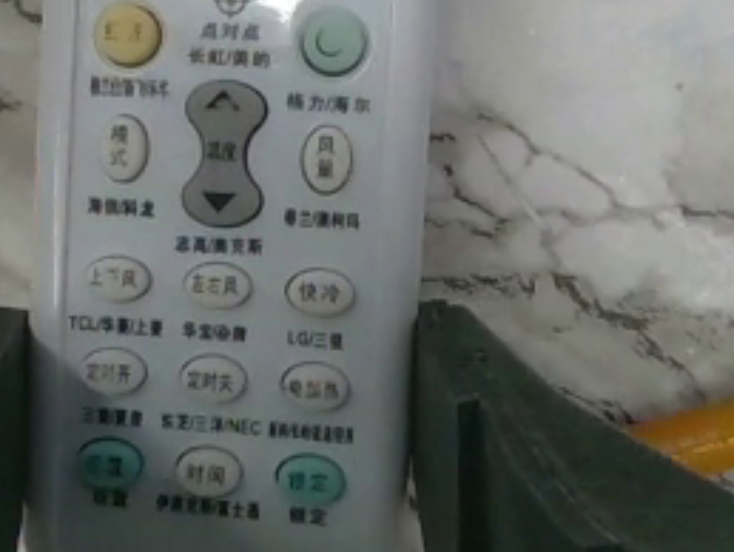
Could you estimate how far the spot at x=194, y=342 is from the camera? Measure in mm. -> 137
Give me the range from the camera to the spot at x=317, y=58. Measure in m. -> 0.132
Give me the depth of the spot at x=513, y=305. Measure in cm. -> 17.9
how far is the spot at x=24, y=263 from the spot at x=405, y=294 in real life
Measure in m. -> 0.075
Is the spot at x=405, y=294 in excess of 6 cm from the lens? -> Yes.
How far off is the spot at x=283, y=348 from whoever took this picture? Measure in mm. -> 137
